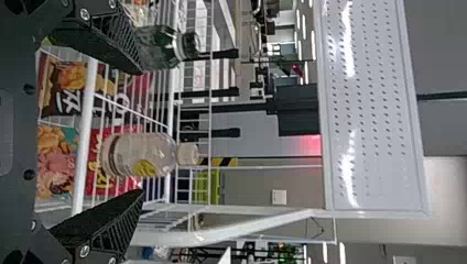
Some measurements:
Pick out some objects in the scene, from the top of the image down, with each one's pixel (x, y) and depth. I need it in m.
- dark green bottle: [160, 46]; 0.349 m
- white perforated metal panel: [373, 153]; 0.482 m
- clear plastic bottle: [147, 154]; 0.320 m

